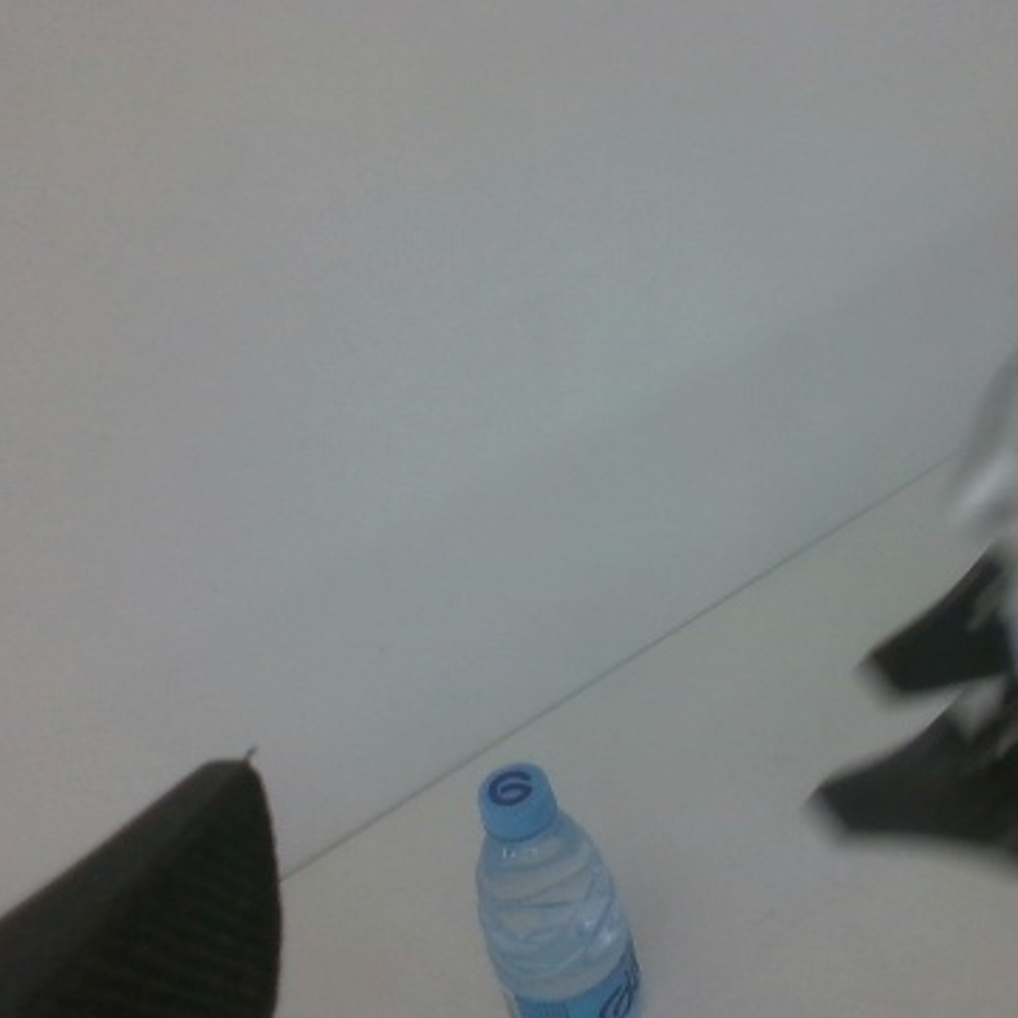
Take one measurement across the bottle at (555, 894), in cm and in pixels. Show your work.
Actual size ≈ 5.9 cm
Endpoints: (479, 915), (610, 880)
Apparent size = √((610 − 479)² + (915 − 880)²) = 136 px
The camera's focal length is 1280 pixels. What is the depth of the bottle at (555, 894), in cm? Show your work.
Depth = focal length × actual size / apparent size = 1280 × 5.9 / 136 = 55.5 cm
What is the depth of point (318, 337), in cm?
58.8
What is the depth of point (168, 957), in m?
0.09
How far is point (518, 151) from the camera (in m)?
0.61
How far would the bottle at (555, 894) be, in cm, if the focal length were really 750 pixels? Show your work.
Depth = focal length × actual size / apparent size = 750 × 5.9 / 136 = 32.5 cm
